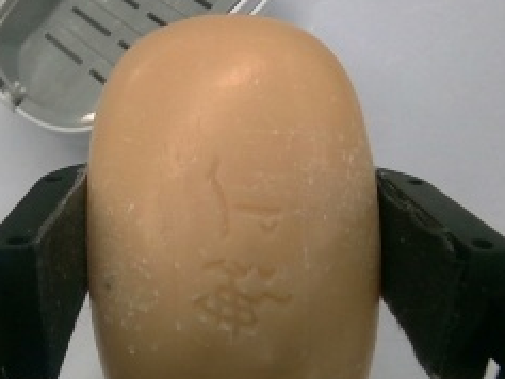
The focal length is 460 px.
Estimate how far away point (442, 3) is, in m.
0.222
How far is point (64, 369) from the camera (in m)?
0.199
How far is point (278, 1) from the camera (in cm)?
22.6
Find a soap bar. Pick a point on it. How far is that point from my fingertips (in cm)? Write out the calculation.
Where the fingertips would meet: pixel (220, 191), depth ≈ 10.8 cm
Soap bar: pixel (233, 216), depth ≈ 7.7 cm
Ahead = object depth − fingertip depth = 7.7 − 10.8 = -3.1 cm
Right of the fingertips ≈ 0.1 cm
Down from the fingertips ≈ 0.5 cm
Distance = √(ahead² + right² + down²) = √((-3.1)² + 0.1² + 0.5²) = 3.1 cm
